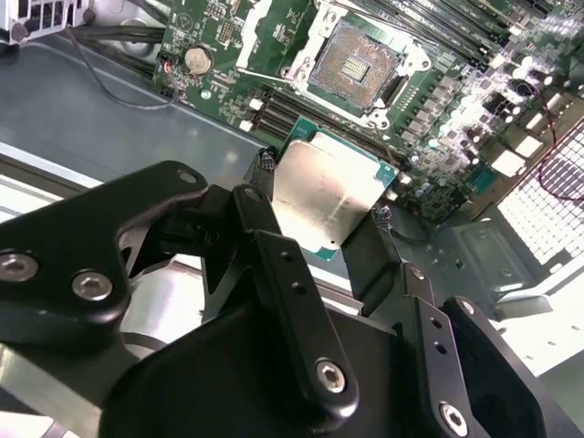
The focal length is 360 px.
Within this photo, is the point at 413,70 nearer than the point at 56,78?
No

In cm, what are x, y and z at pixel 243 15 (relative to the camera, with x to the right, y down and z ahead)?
(-3.5, -14.9, 26.7)

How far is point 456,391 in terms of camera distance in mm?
75

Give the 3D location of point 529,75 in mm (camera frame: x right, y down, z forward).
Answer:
(189, -112, 283)

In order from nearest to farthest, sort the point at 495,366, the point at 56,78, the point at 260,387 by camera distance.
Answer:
the point at 260,387 → the point at 495,366 → the point at 56,78

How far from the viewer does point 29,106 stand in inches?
8.33

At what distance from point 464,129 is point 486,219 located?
81mm

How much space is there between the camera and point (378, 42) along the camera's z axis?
0.272 metres

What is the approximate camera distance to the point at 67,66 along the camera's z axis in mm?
269

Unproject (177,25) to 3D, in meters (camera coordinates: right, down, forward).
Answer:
(-0.086, -0.145, 0.271)

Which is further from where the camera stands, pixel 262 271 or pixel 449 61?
pixel 449 61

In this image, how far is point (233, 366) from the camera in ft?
0.217

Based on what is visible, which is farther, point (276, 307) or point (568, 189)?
point (568, 189)

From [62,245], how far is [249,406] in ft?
0.151

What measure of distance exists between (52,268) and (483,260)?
287 mm

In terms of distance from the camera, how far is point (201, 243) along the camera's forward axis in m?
0.111

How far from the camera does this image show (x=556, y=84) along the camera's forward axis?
0.282m

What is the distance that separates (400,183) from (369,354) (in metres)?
0.264

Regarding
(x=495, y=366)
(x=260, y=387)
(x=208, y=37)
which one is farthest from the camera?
(x=208, y=37)

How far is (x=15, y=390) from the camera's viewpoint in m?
0.061

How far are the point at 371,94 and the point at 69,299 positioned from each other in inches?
11.04

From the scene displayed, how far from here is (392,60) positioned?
0.279m
